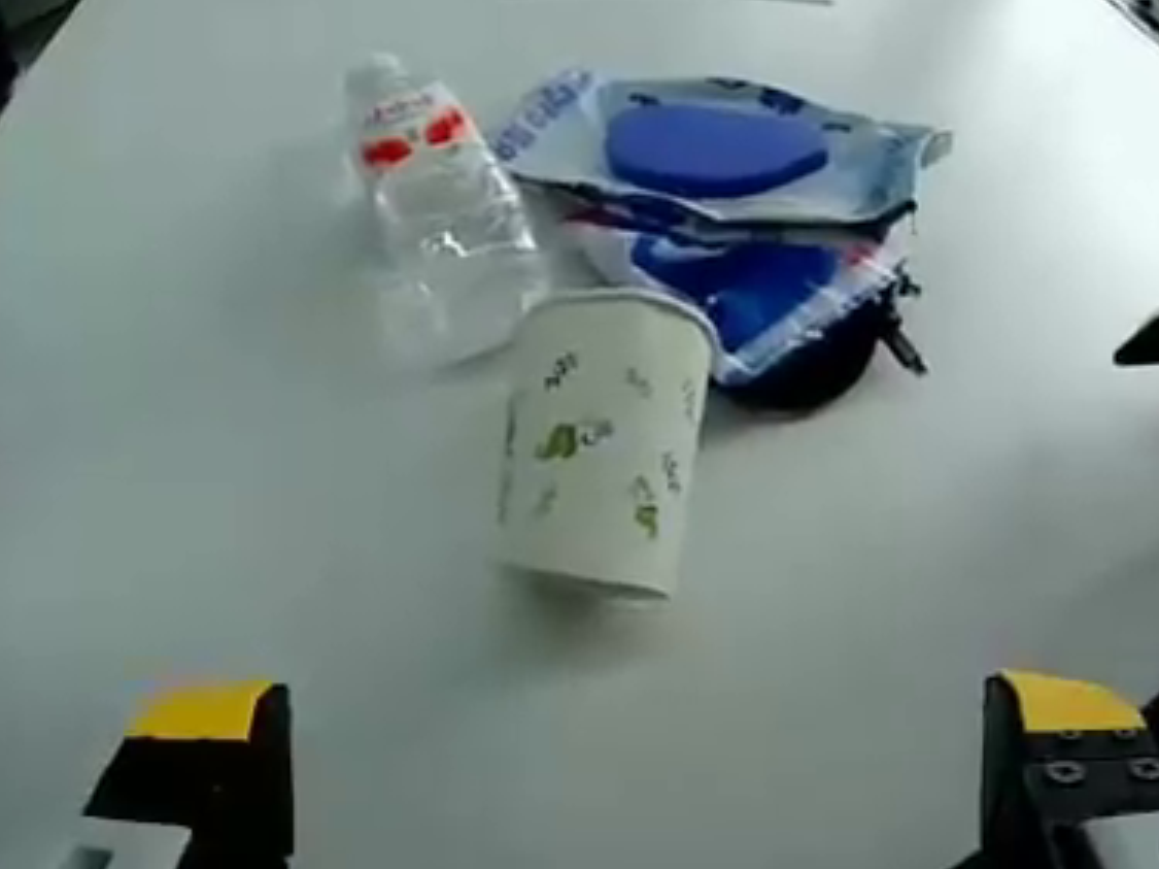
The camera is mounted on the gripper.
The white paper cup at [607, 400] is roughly 56 millimetres across.
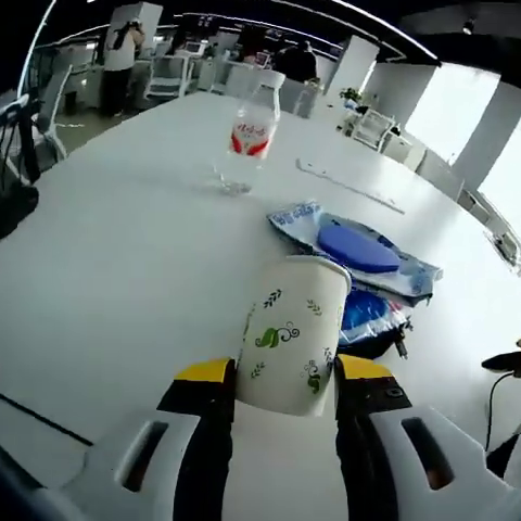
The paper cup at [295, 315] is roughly 48 millimetres across.
